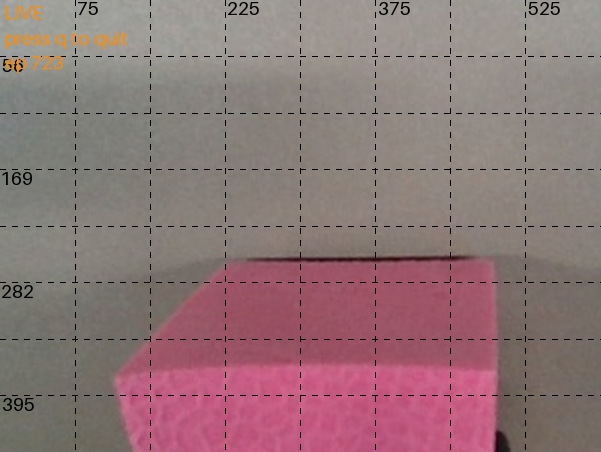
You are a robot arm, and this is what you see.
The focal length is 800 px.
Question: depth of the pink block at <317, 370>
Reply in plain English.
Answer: I'd say 0.125 metres.

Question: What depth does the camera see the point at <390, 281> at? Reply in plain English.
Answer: I'd say 0.164 metres.

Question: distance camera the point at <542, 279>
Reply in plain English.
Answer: The depth is 0.179 metres.

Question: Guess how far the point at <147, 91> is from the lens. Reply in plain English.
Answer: Roughly 0.183 metres from the viewpoint.

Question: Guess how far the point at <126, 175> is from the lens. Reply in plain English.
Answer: About 0.190 metres.

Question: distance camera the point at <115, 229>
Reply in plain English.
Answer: The depth is 0.194 metres.

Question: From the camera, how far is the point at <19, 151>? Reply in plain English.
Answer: It's 0.193 metres away.

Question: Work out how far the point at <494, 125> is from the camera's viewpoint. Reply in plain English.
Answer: About 0.171 metres.

